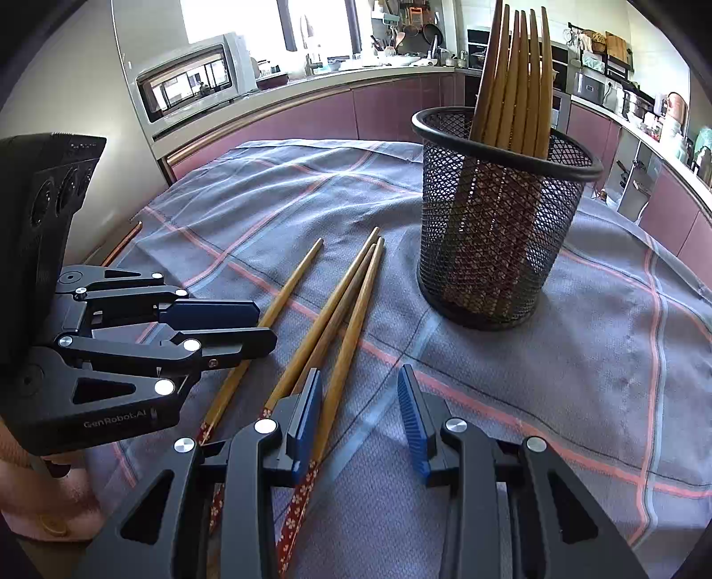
### Where along the depth axis is the spot at (311, 108), counting from the camera? (Unit: mm) A rough figure will do.
About 681 mm

### Please give distance of the spot at (311, 108) from the spot at (249, 245). (Unit: mm) A rough figure will do.
About 748 mm

### Can you tell how far the spot at (358, 331) is from the camera? (Unit: mm) A rough figure will do.
About 143 mm

### Please verify whether the lens is less than 40 mm from the spot at (218, 451).
No

### What's the distance from my viewpoint to the spot at (501, 276)? (Unit: mm) A rough figure will do.
About 109 mm

### Estimate the real-world distance between the spot at (218, 451) and the spot at (167, 344). (Unit: mm) A rough figure will do.
About 51 mm

### Is the spot at (249, 245) farther from the camera than the spot at (489, 244), or is it the other way around?
The spot at (249, 245)

### Say the depth of the spot at (167, 344). (Unit: mm) A rough figure will do.
About 92 mm

